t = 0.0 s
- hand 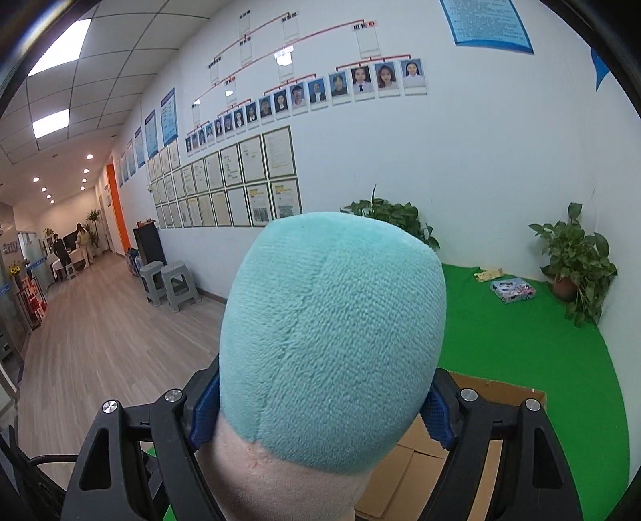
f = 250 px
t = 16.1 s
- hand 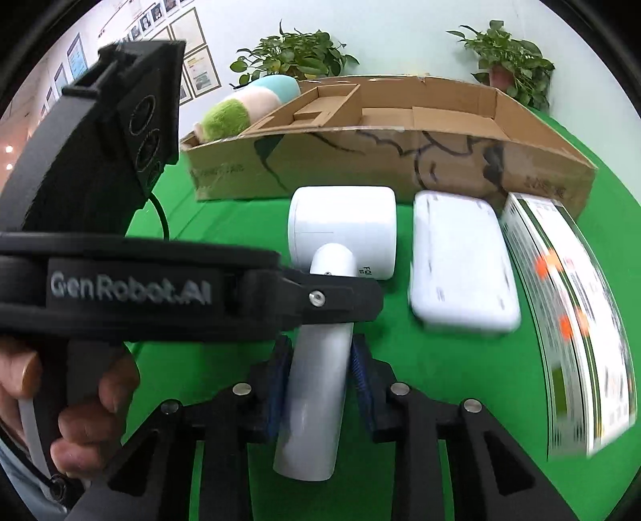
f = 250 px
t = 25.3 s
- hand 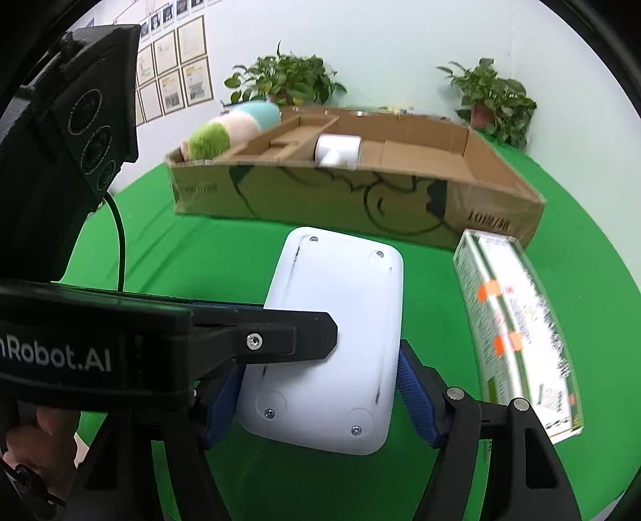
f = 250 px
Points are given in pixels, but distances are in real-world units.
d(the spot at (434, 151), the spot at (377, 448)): 44 cm
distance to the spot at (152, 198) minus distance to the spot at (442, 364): 20 cm
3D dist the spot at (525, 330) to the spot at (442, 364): 6 cm
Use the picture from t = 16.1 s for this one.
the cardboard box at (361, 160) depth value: 17 cm
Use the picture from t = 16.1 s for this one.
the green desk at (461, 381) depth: 10 cm
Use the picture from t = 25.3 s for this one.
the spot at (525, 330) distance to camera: 10 cm
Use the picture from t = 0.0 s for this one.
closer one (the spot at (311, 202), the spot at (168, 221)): the spot at (311, 202)
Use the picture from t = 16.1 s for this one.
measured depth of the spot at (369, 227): 12 cm
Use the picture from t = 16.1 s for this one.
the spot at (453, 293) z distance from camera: 12 cm
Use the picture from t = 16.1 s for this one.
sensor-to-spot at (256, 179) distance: 22 cm
